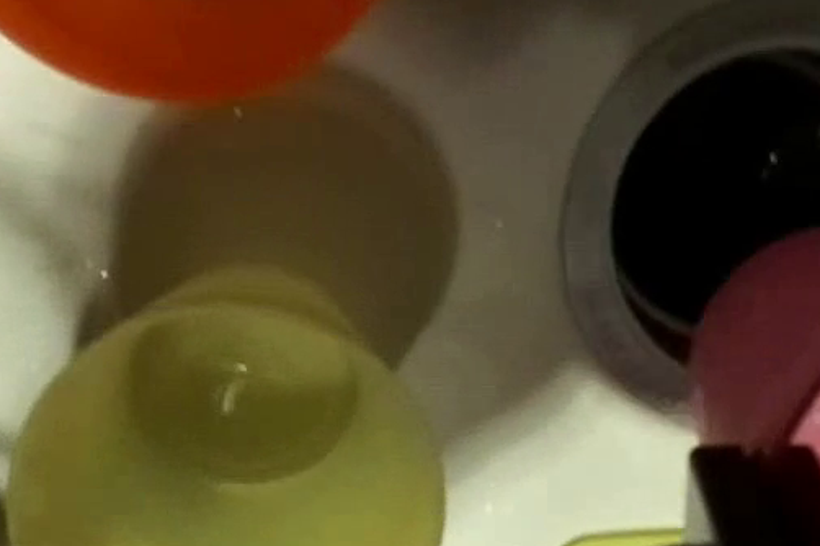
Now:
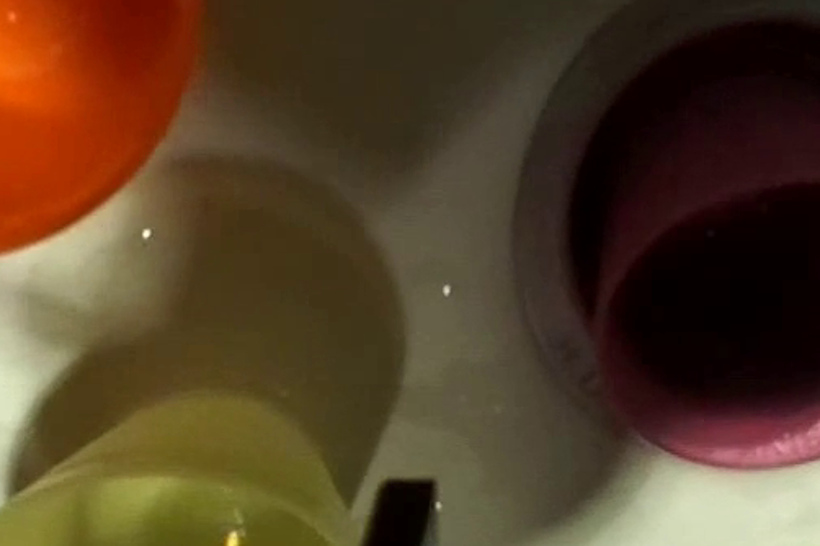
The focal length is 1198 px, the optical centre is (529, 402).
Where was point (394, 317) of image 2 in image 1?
[447, 238]
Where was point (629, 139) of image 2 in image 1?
[682, 126]
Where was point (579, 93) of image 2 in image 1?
[649, 76]
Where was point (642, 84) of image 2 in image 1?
[703, 80]
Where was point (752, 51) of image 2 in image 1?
[802, 72]
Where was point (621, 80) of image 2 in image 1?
[687, 73]
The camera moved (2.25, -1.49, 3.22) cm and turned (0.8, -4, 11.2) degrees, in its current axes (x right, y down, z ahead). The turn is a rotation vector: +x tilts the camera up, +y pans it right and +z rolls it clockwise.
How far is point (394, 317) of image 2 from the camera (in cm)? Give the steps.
In image 1: (447, 238)
Lens distortion: small
Without the rotation = (447, 238) rotated by (-0.8, 4, -11.2) degrees = (502, 266)
Shift in x = 502 - 394 = 108 px
Pixels from centre = 502 - 529 = -27 px
Depth = (focal length × move right - pixels from centre × move ahead) / shift = (1198 × 2.25 - (-27) × 3.22) / 108 = (2695.5 - (-86.94)) / 108 = 2782.44 / 108 = 25.8 cm
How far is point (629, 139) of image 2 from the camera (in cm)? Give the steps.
In image 1: (682, 126)
Lens distortion: small
Without the rotation = (682, 126) rotated by (-0.8, 4, -11.2) degrees = (711, 108)
Shift in x = 711 - 629 = 82 px
Pixels from centre = 711 - 529 = 182 px
Depth = (focal length × move right - pixels from centre × move ahead) / shift = (1198 × 2.25 - 182 × 3.22) / 82 = (2695.5 - 586.04) / 82 = 2109.46 / 82 = 25.7 cm
